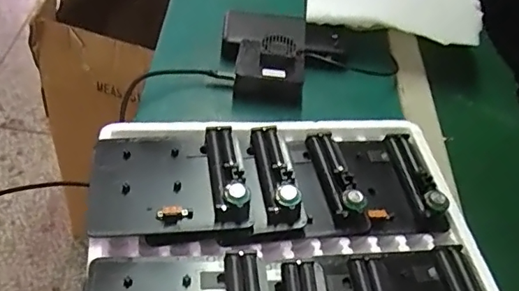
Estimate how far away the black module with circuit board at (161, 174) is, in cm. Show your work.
Edge pixels: (95, 146), (236, 146)
Actual span ~ 12.0 cm
Span in pixels = 236 - 95 = 141 px
Focal length ~ 500 px
Depth = focal length * actual span / span in pixels = 500 * 12.0 / 141 = 42.6 cm
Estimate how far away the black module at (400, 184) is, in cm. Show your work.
Edge pixels: (386, 135), (423, 232)
Actual span ~ 9.7 cm
Span in pixels = sqrt((423 - 386)**2 + (232 - 135)**2) = 104 px
Depth = focal length * actual span / span in pixels = 500 * 9.7 / 104 = 46.6 cm
